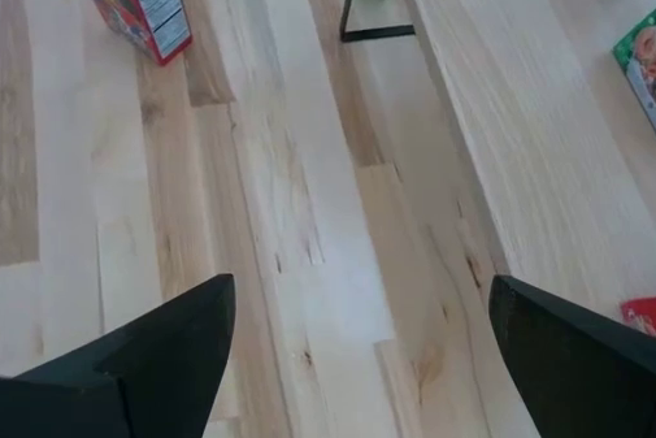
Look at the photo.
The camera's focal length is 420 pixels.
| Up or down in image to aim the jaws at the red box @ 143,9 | up |
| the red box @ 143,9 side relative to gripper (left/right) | left |
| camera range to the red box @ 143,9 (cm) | 33 |
